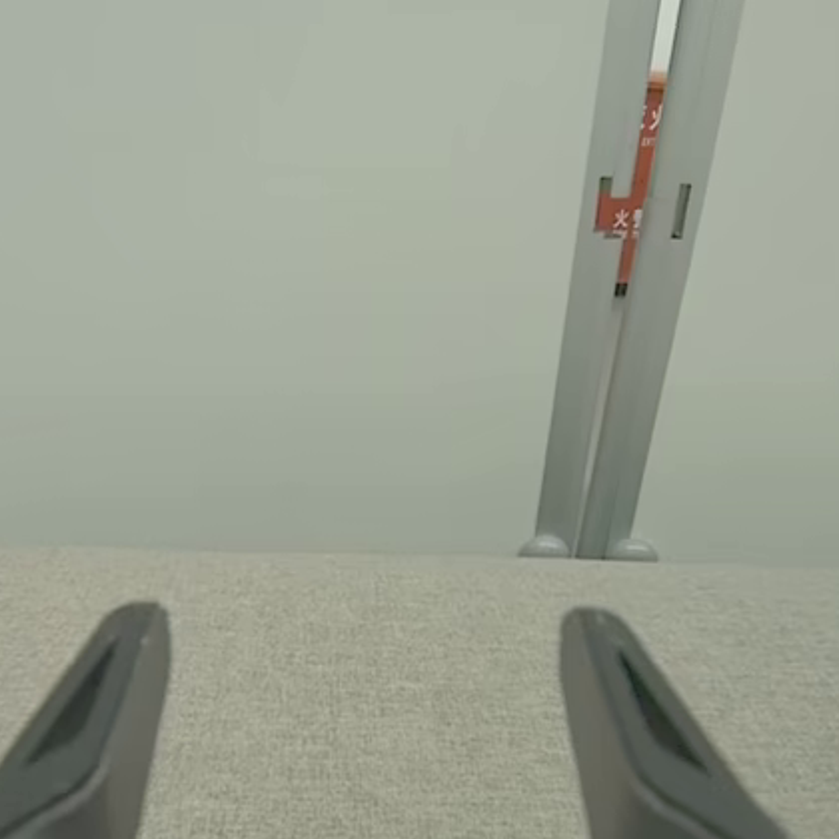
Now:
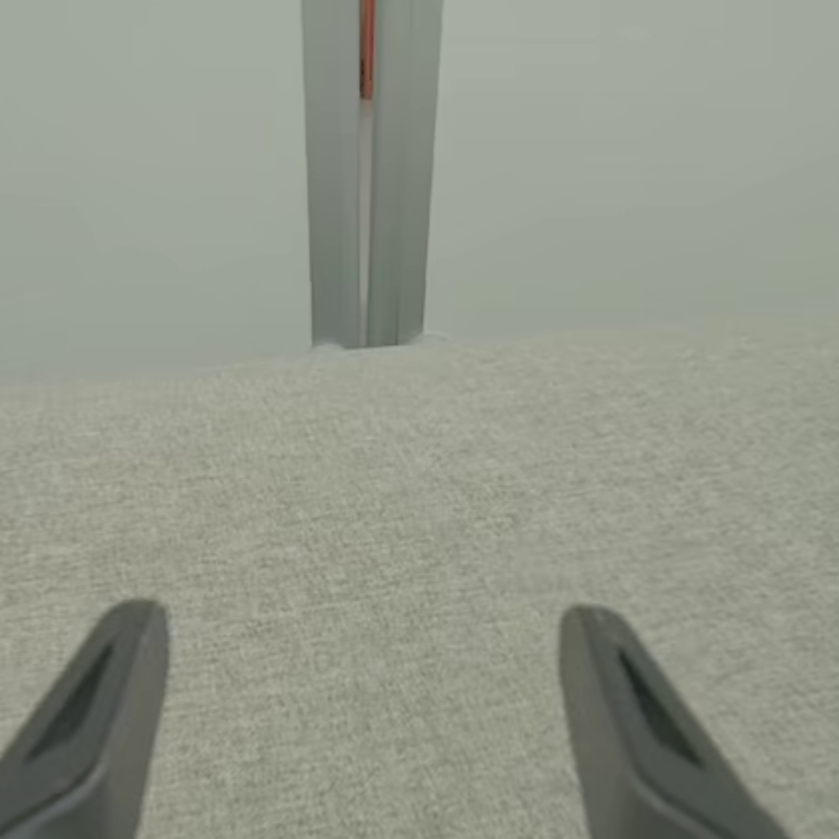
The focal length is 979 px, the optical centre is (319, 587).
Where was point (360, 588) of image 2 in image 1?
hidden
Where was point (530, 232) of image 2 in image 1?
[736, 467]
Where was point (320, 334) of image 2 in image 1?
[539, 533]
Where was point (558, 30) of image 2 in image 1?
[779, 313]
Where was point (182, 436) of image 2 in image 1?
[478, 618]
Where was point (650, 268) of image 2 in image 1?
out of view
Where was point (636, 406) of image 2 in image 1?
[817, 643]
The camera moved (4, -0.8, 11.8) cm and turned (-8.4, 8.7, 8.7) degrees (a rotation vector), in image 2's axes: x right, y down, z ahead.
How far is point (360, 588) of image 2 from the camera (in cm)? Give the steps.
In image 1: hidden, so can't triangulate
Depth ≈ 21.2 cm
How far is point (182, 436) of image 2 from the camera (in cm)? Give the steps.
In image 1: (478, 618)
Lens distortion: small
Corrected for the turn = (478, 618) rotated by (8.4, -8.7, -8.7) degrees = (321, 462)
Parallax in x = 321 − 182 = 139 px
Pixels from centre = 321 − 319 = 2 px
Depth = (focal length × move right − pixels from centre × move ahead) ÷ parallax = (979 × 4 − 2 × 11.8) ÷ 139 = (3916 − 23.6) ÷ 139 = 3892.4 ÷ 139 = 28.0 cm
